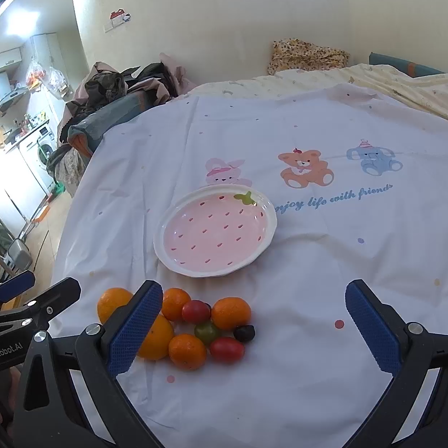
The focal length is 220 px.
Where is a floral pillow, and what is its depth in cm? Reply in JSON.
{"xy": [306, 56], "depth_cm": 126.6}
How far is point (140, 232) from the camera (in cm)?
36.6
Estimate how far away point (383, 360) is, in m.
0.06
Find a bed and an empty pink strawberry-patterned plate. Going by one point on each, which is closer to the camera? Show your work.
Bed: pixel (389, 253), depth ≈ 26.7 cm
Empty pink strawberry-patterned plate: pixel (268, 231), depth ≈ 32.4 cm
Compare the depths: 26.7 < 32.4
Closer to the camera: bed
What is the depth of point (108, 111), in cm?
52.4
